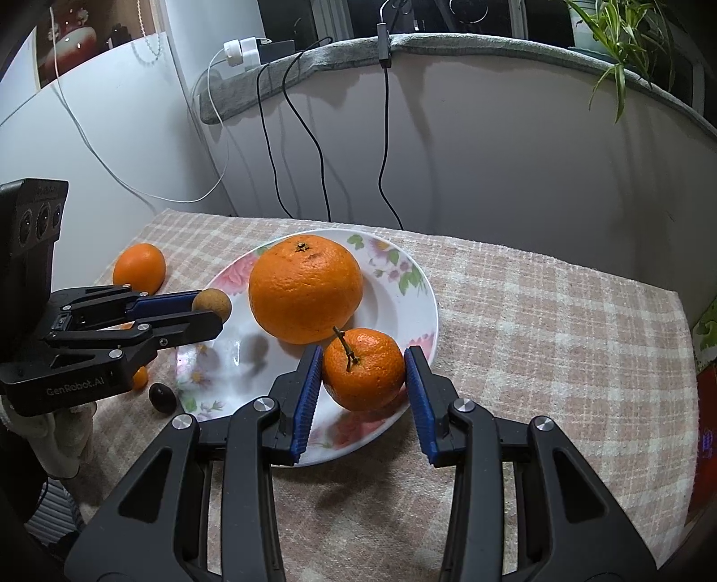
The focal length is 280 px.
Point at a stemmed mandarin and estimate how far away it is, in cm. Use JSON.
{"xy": [364, 368], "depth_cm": 10.6}
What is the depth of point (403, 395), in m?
0.122
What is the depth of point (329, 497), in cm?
11.7
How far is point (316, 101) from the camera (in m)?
0.364
